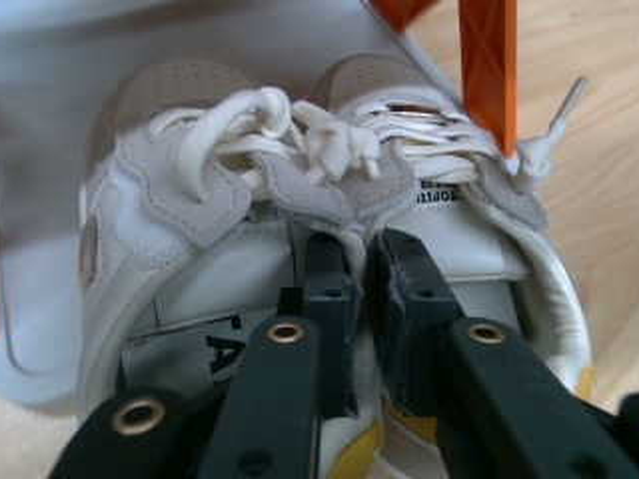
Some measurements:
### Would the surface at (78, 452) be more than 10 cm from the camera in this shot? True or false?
false

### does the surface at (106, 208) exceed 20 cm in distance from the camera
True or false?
false

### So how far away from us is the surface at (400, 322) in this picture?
8 cm

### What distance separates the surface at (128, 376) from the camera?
9 cm

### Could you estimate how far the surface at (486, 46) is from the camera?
21 cm

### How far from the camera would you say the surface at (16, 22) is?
24 cm

